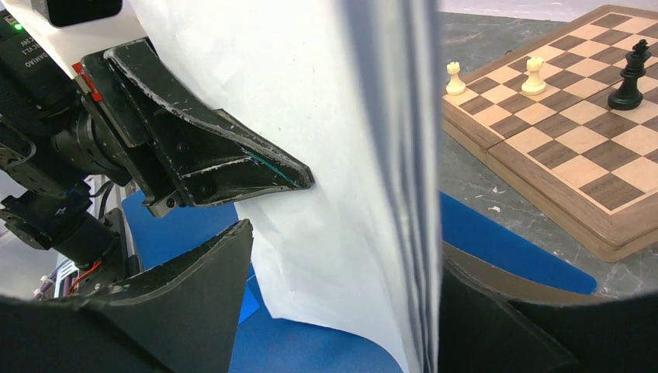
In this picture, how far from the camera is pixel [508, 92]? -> 40 centimetres
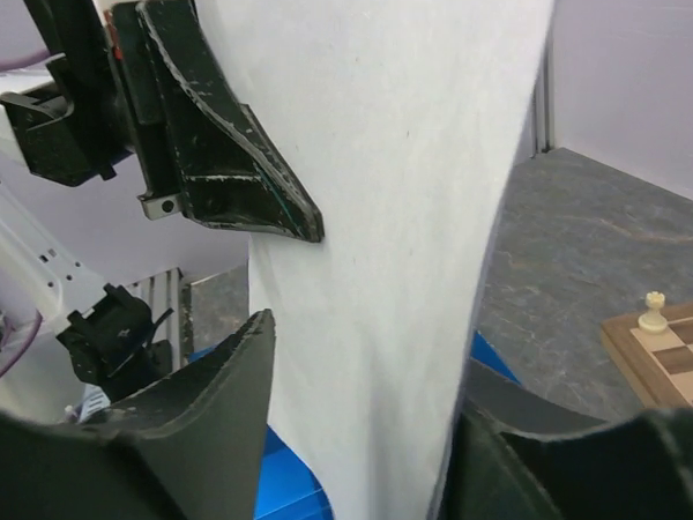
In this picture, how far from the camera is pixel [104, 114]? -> 32 centimetres
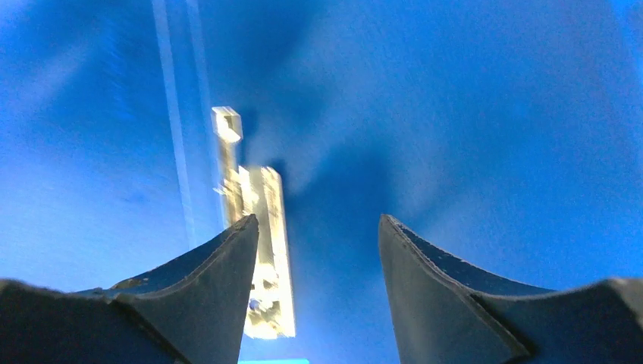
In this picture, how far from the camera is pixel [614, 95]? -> 20 centimetres
